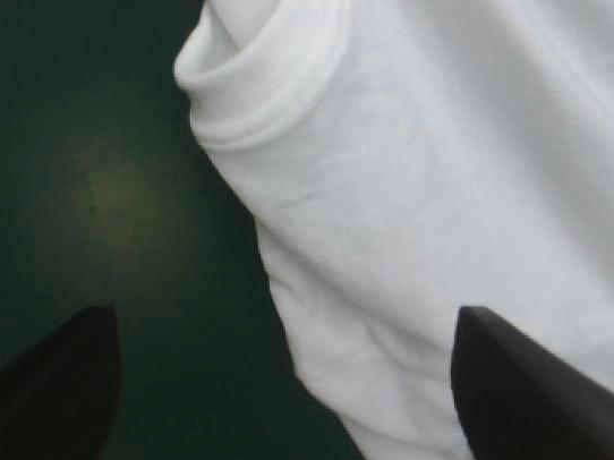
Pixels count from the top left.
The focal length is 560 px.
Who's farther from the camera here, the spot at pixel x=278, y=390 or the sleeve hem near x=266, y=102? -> The spot at pixel x=278, y=390
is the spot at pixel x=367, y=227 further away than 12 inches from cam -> No
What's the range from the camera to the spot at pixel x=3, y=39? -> About 7.6 inches
